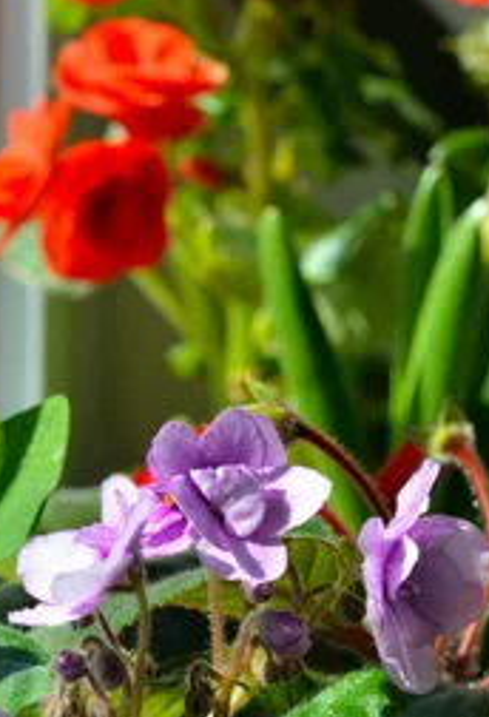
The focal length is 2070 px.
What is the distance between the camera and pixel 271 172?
131 centimetres

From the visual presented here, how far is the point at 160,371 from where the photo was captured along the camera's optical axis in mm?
1514

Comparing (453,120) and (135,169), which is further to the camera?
(453,120)

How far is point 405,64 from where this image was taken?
162 centimetres

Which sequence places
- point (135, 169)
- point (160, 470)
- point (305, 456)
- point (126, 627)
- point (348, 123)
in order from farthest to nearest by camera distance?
point (348, 123) → point (135, 169) → point (305, 456) → point (126, 627) → point (160, 470)

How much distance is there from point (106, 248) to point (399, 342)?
5.8 inches

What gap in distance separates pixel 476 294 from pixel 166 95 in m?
0.17

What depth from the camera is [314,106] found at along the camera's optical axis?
136 cm

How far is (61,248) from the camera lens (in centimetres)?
98

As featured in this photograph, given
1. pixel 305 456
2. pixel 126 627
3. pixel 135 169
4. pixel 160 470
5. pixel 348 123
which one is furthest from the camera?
pixel 348 123

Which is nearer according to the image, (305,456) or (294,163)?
(305,456)

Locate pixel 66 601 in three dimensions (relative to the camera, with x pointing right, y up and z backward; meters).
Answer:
(-0.04, -0.05, -0.43)

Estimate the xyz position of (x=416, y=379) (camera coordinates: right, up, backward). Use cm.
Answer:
(7, -1, -89)

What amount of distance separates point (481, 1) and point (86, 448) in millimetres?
443

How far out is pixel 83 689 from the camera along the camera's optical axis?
423 millimetres

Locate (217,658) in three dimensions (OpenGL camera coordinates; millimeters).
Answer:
(-6, -67, -458)

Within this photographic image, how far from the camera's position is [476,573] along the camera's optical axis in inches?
18.3

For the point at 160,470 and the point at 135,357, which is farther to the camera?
the point at 135,357

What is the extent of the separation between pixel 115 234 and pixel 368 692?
0.52 metres

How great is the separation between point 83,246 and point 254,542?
0.56 metres

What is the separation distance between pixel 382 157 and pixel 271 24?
0.92 feet

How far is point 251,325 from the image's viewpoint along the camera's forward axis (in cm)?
126

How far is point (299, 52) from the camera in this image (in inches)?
52.7
